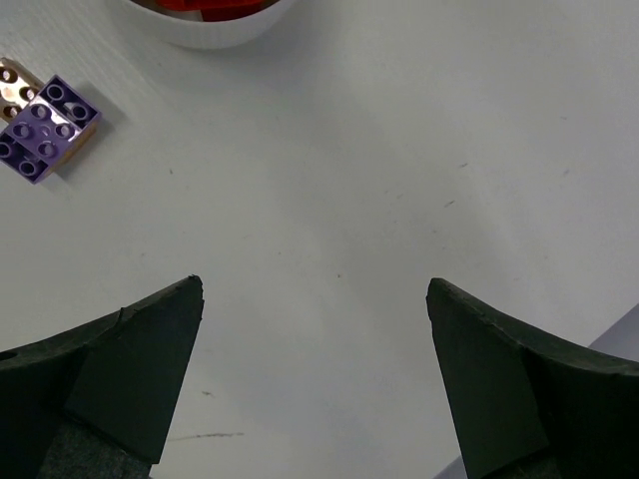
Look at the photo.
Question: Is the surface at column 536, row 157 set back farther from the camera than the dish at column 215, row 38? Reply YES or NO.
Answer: YES

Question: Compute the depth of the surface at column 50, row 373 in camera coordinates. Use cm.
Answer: Its depth is about 7.0 centimetres.

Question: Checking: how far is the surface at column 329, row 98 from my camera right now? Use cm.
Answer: Its depth is about 31.1 centimetres.

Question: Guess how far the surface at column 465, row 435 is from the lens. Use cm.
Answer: Somewhere near 10.9 centimetres.

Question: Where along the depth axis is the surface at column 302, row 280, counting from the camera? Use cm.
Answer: Maybe 34.4 centimetres.

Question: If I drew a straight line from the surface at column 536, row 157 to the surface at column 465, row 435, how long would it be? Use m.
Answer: The distance is about 0.340 metres.

